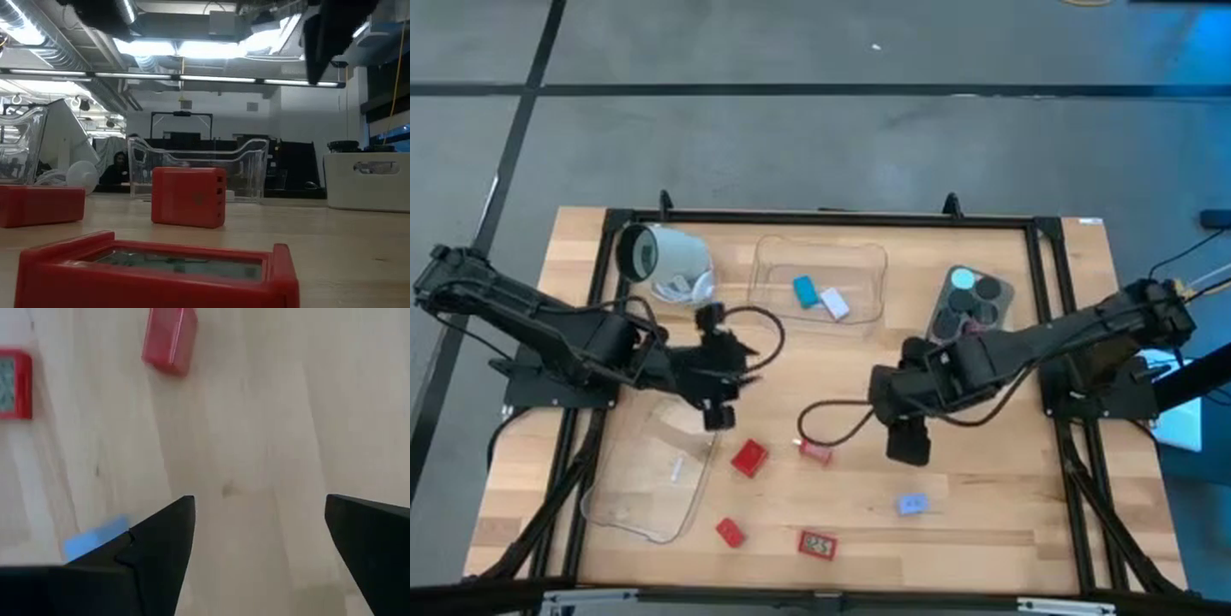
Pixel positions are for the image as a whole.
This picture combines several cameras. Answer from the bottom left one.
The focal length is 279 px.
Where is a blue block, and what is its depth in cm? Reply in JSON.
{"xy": [95, 539], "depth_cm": 20.8}
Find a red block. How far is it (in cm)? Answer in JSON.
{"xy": [169, 338], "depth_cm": 20.9}
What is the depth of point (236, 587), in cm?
26.4
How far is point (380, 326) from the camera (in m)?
0.249
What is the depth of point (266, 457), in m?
0.257
